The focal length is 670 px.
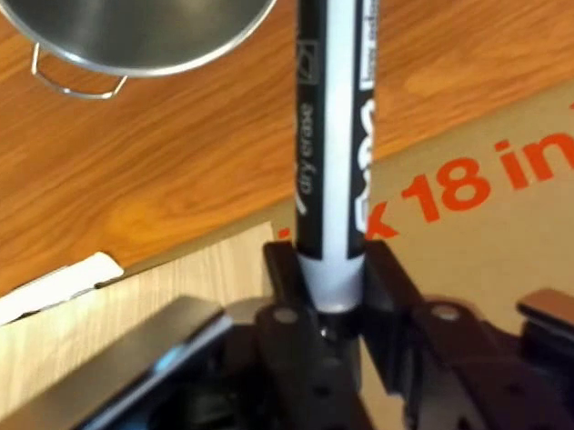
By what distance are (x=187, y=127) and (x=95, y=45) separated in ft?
0.361

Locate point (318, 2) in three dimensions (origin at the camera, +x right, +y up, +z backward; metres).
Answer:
(0.006, 0.043, -0.135)

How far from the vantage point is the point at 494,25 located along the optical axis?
0.310 meters

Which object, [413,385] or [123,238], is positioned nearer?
[413,385]

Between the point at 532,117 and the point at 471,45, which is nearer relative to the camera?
the point at 471,45

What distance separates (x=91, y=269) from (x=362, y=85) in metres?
0.318

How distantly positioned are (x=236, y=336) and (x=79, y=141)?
24.0 centimetres

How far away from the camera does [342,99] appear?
0.462ft

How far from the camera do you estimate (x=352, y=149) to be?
14.5 cm

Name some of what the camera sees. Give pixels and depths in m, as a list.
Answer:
- marker (335,102): 0.141 m

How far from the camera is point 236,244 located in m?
0.400

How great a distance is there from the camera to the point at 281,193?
382 mm

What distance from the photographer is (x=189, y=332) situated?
0.391 feet

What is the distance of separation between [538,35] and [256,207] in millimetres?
169

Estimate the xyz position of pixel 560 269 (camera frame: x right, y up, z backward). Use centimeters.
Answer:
(11.9, -2.4, -30.7)

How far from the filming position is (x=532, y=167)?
1.091 ft

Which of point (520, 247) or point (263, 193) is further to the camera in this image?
point (263, 193)

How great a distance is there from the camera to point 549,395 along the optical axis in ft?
0.326
